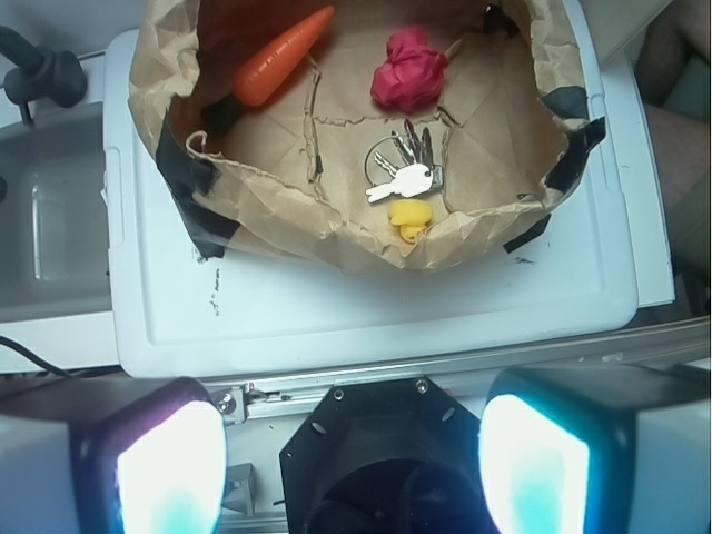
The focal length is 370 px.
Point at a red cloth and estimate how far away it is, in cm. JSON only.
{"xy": [408, 82], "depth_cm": 25.6}
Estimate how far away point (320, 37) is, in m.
0.29
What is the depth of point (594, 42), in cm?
28.1
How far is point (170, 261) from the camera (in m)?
0.29
